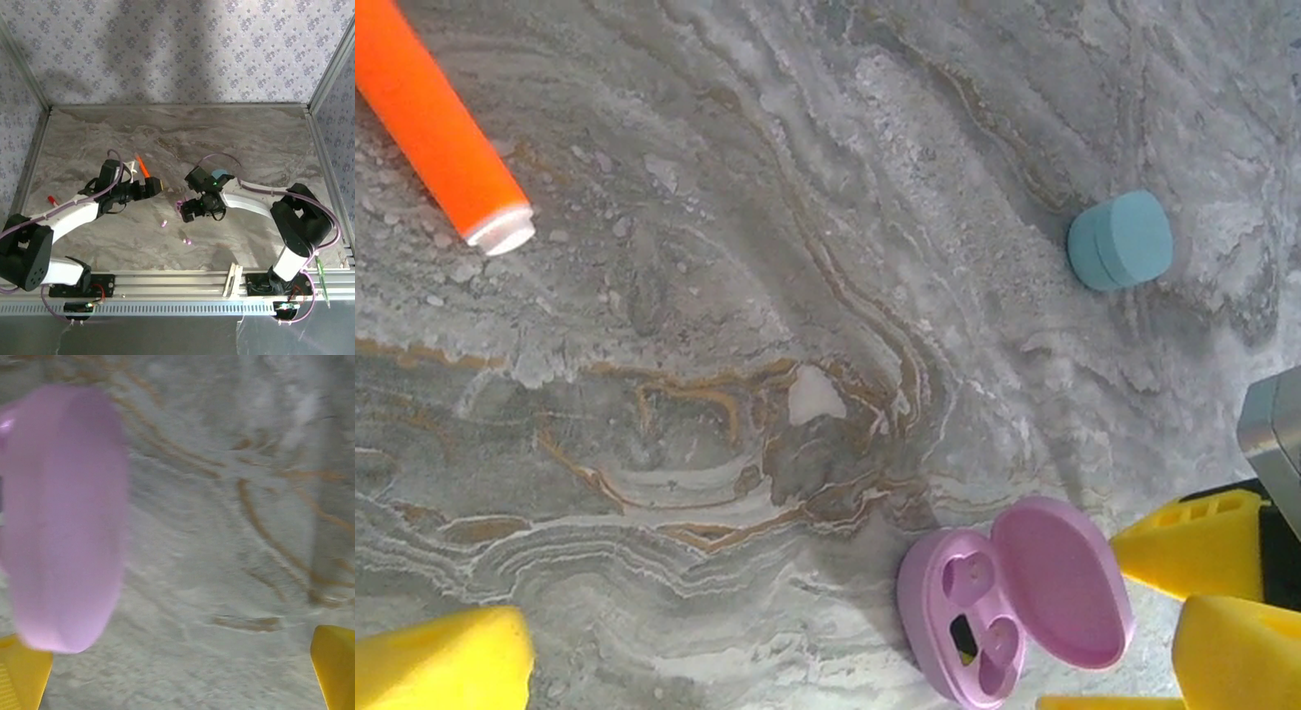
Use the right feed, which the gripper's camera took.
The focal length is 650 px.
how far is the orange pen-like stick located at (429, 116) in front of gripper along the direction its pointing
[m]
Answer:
0.069
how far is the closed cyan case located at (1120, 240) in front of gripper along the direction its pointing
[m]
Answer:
0.214
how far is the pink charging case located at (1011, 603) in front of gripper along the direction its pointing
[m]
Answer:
0.096
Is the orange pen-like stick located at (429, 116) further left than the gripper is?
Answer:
Yes
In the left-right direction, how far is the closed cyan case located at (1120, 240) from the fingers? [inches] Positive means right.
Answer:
+4.7
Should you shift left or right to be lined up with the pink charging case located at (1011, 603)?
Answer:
right
